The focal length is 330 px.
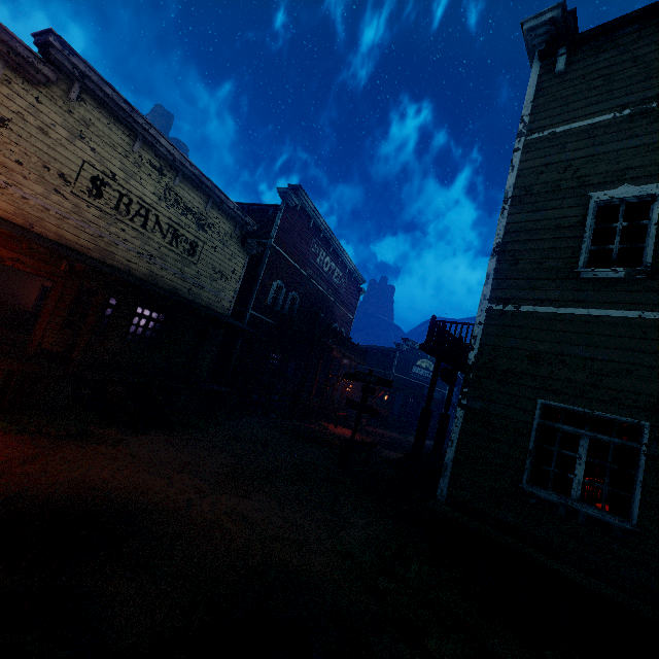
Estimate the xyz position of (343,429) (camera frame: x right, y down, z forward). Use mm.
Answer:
(845, 6103, 20031)

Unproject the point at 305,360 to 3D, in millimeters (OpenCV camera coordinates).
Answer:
(-1829, 2374, 24906)

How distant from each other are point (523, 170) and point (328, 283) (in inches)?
757

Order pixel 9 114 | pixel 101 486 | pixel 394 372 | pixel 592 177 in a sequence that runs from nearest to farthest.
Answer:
pixel 101 486 < pixel 592 177 < pixel 9 114 < pixel 394 372

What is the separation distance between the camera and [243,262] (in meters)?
16.3

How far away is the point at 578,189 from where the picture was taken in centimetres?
638

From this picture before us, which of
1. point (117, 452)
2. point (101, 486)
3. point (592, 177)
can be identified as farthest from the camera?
point (117, 452)

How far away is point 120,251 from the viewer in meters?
10.9

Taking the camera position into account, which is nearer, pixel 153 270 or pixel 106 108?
pixel 106 108

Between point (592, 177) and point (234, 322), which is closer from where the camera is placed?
point (592, 177)

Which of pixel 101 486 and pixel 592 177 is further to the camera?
pixel 592 177

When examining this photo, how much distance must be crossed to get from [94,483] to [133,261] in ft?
26.8

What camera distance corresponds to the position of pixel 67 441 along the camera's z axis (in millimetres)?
6773

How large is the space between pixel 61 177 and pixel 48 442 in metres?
7.11

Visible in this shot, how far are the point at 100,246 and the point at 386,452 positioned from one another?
47.8ft

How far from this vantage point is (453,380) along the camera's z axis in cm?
1279

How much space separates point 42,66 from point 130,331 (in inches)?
297

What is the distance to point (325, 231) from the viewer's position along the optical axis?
76.4 ft

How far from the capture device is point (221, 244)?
1484cm

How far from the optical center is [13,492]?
15.0 feet

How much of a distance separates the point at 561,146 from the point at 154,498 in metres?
10.2

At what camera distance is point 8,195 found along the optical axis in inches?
321

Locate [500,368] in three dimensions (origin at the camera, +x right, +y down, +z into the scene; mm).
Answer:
(3284, 740, 6312)
